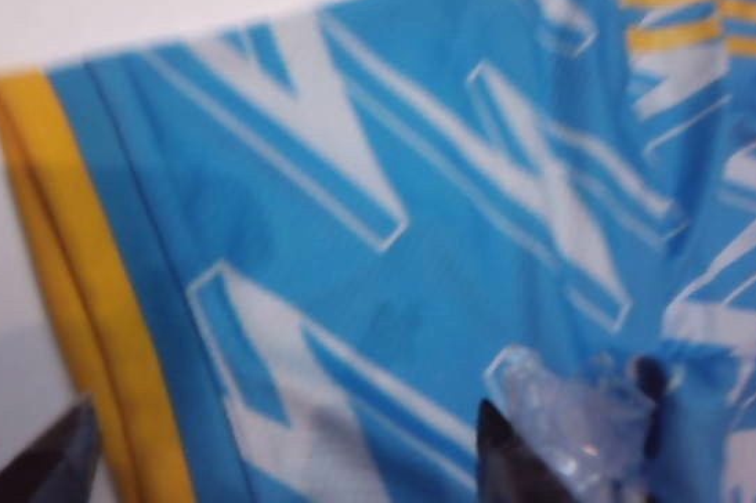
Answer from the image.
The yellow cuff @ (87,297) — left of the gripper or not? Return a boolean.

true

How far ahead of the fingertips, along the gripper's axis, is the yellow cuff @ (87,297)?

44 mm

